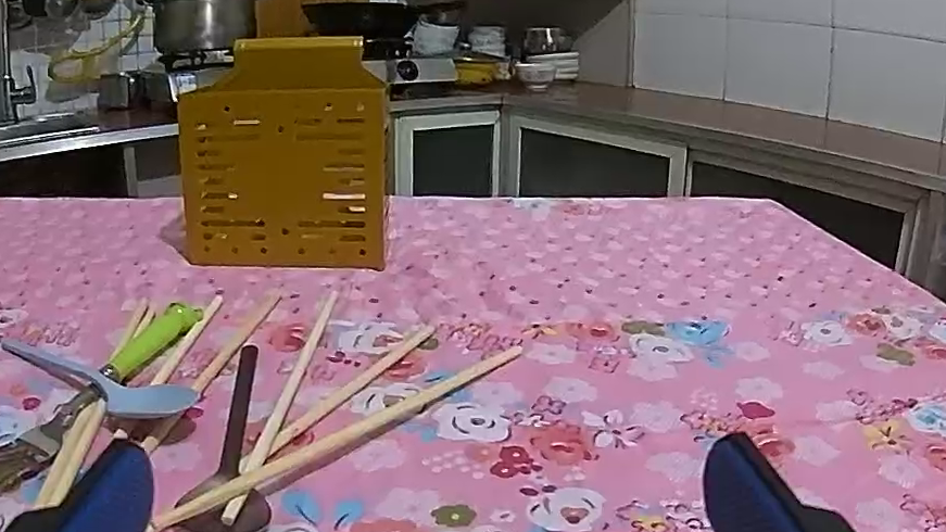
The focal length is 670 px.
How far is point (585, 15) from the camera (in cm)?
205.9
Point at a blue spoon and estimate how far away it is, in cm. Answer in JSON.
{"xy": [165, 400], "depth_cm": 27.8}
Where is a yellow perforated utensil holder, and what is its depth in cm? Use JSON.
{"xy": [287, 139], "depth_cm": 46.4}
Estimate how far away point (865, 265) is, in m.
0.492
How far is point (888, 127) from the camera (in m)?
1.335
